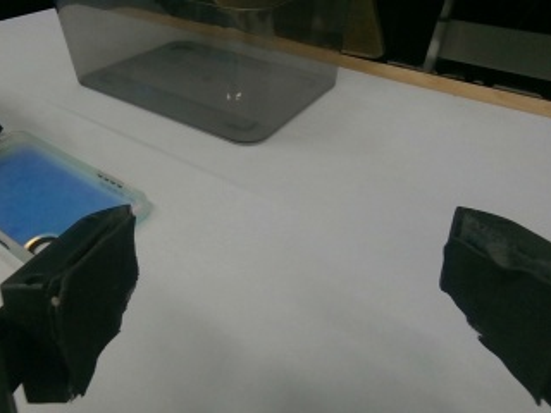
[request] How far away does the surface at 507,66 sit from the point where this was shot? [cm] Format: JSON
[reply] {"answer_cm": 147.9}
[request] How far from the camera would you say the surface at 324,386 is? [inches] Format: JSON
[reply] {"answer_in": 6.2}
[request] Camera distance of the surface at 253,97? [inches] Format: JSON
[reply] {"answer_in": 10.6}
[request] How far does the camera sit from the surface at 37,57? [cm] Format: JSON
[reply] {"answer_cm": 41.8}
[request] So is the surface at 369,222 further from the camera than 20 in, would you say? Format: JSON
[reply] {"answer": false}
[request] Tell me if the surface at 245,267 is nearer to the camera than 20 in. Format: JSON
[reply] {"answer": true}
